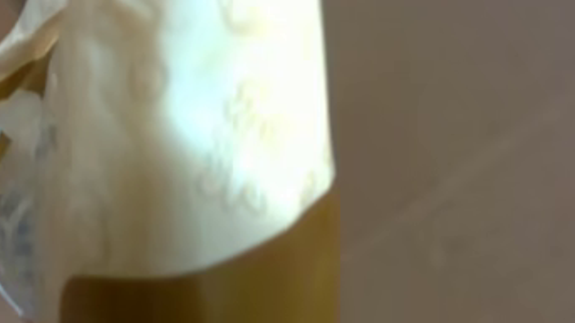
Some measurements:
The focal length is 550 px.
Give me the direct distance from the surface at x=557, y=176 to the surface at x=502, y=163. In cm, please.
3.3 centimeters
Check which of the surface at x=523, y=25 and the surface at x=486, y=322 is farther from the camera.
the surface at x=486, y=322
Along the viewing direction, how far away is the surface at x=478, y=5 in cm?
35.8 centimeters
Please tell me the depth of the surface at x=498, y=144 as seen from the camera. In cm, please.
37.2 centimeters
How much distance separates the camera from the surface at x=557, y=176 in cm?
35.6 centimeters
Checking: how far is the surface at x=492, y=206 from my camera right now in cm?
38.3 centimeters
